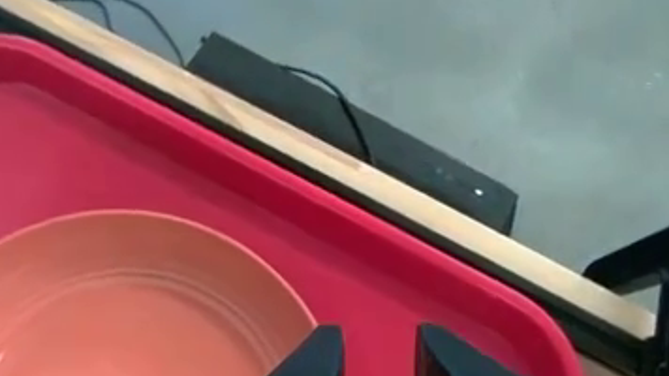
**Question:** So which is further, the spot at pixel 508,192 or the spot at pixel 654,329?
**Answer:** That would be the spot at pixel 508,192.

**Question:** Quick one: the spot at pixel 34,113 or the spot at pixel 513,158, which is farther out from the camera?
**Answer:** The spot at pixel 513,158, it's more distant.

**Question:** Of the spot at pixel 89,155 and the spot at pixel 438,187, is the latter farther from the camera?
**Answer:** yep

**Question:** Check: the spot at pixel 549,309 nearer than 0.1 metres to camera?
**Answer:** nope

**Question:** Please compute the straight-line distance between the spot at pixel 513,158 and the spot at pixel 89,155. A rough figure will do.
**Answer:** My estimate is 1.09 metres.

